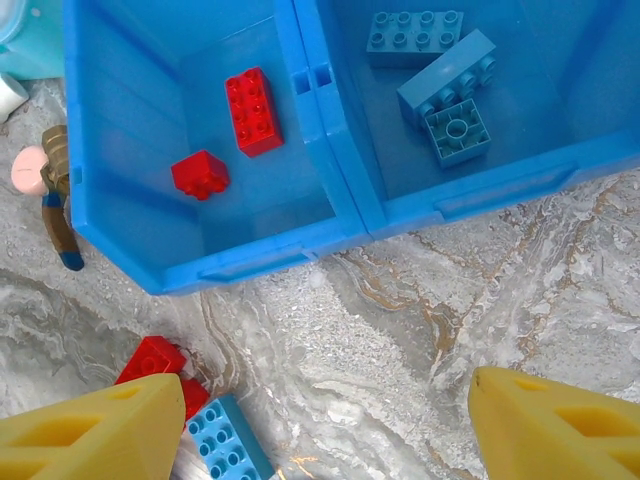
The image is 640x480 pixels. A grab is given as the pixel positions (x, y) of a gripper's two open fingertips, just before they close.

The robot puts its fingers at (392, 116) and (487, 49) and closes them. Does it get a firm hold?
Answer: No

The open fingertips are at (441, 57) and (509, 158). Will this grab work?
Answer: Yes

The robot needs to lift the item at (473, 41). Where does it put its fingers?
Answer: [[433, 46], [510, 129]]

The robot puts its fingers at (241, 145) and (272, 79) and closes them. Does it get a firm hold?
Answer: No

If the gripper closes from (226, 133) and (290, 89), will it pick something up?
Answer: Yes

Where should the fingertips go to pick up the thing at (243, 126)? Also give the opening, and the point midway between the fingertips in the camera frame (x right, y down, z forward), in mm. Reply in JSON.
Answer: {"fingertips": [[228, 128], [288, 102]], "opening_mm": 55, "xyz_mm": [-52, -102, 318]}

